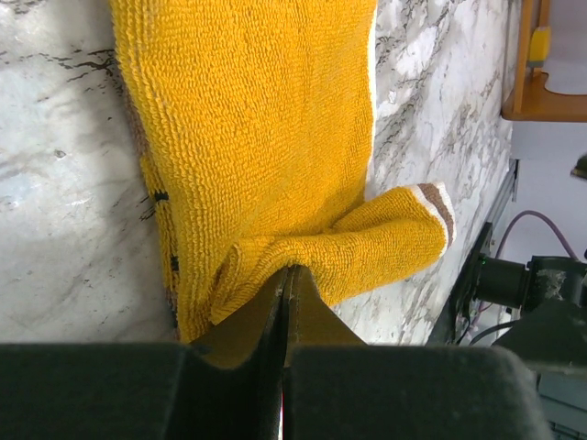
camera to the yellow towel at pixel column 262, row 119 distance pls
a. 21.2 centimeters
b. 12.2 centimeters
b
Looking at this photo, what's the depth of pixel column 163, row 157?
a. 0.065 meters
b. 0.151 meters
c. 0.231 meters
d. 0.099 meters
d
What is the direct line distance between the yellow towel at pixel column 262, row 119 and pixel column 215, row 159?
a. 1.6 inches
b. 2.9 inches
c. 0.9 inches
c
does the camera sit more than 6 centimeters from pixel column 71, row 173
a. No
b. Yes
b
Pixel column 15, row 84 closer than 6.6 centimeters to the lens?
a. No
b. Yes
a
